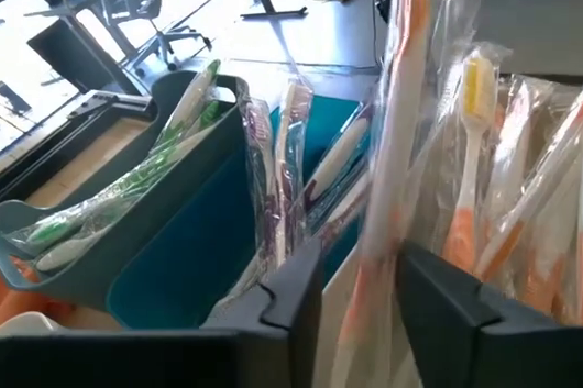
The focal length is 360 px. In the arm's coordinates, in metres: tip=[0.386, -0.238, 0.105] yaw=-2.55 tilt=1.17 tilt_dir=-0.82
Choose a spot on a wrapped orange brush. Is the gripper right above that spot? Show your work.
Wrapped orange brush: pixel (394, 136)
Where the gripper would land: (387, 291)
Error right in the image ≈ 0.018 m
Error up in the image ≈ 0.016 m
Image right, in the arm's axes = (cos(yaw), sin(yaw)) = (cos(-2.55), sin(-2.55)) = (-0.830, -0.558)
Image up, in the arm's axes = (-sin(yaw), cos(yaw)) = (0.558, -0.830)
Move = error right × image right + error up × image up = 0.018 × (-0.830, -0.558) + 0.016 × (0.558, -0.830) = (-0.006, -0.023) m
New position = tip + move = (0.386, -0.238) + (-0.006, -0.023) = (0.380, -0.261) m
Length of the move = √((-0.006)² + (-0.023)²) = 0.024 m
Lined up (within 0.02 m)? 0.024 ≥ 0.02, so no
